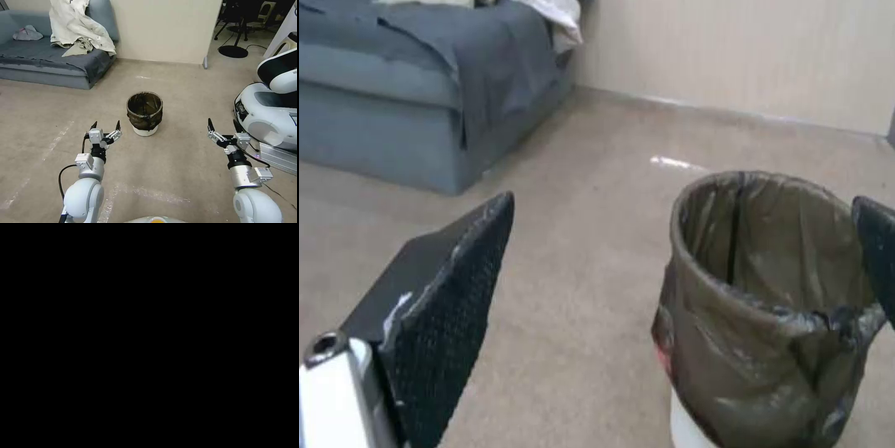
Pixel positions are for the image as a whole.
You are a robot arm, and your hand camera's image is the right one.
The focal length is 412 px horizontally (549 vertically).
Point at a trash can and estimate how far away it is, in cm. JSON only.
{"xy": [762, 321], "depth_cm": 35.5}
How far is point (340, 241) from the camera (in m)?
0.795
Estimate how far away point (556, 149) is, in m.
1.186
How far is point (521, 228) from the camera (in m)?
0.891
